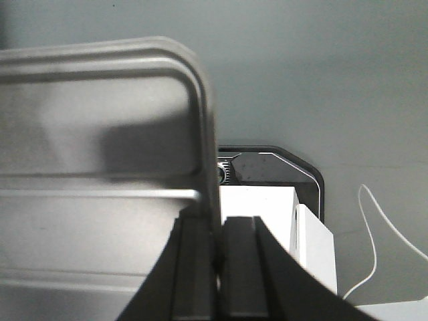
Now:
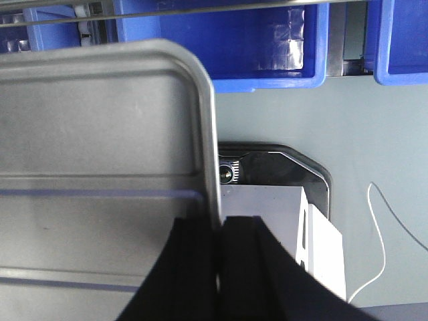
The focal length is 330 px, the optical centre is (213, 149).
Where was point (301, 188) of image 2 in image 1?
[293, 188]
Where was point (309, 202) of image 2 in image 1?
[301, 203]
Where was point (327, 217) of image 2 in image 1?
[318, 216]
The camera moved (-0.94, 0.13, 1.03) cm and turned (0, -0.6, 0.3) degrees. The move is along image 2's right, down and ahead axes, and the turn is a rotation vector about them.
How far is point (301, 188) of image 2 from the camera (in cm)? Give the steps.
Match in image 1: (293, 188)
Lens distortion: small
Corrected for the turn = (293, 188) rotated by (0, 0.6, -0.3) degrees = (297, 188)
Disparity in x = 297 − 301 = -4 px, too small to triangulate
Estimated depth ≈ 93.0 cm
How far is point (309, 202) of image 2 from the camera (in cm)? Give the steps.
Match in image 1: (301, 203)
Lens distortion: small
Corrected for the turn = (301, 203) rotated by (0, 0.6, -0.3) degrees = (305, 203)
Disparity in x = 305 − 309 = -4 px, too small to triangulate
Estimated depth ≈ 97.5 cm
